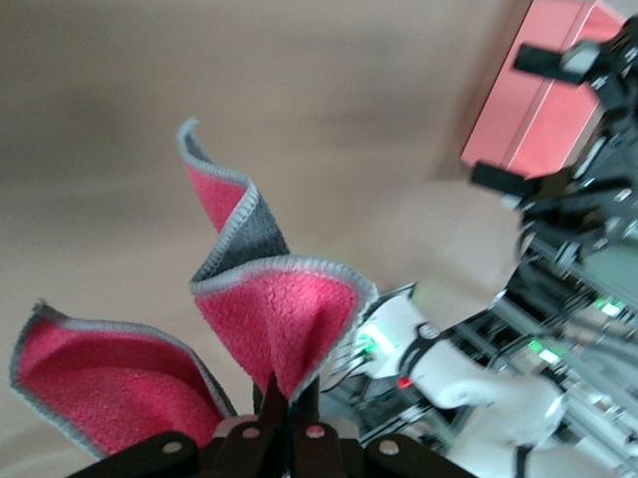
### camera to the cloth seen at 262,306 distance pls
[a] 10.3 cm
[b] 15.2 cm
[b] 15.2 cm

### camera to the surface at 173,322 distance pls
[a] 103.4 cm
[b] 63.5 cm
[c] 39.0 cm
[b] 63.5 cm

### camera to the surface at 390,303 distance pls
[a] 145.4 cm
[b] 68.9 cm
[c] 100.1 cm
[d] 211.3 cm
[c] 100.1 cm

### camera to the surface at 240,237 distance pls
[a] 16.6 cm
[b] 36.5 cm
[a] 16.6 cm

### camera to the surface at 76,216 distance pls
[a] 72.8 cm
[b] 18.4 cm
[c] 29.1 cm
[d] 46.0 cm
[d] 46.0 cm

### camera to the surface at 145,16 distance pls
[a] 39.5 cm
[b] 22.1 cm
[a] 39.5 cm

### What's the camera's distance to the surface at 69,177?
[a] 10.1 cm
[b] 43.4 cm
[c] 90.1 cm
[d] 20.9 cm
[b] 43.4 cm

### What's the distance from my viewpoint to the surface at 59,133?
[a] 20.5 cm
[b] 40.6 cm
[c] 160.4 cm
[d] 80.7 cm
[b] 40.6 cm

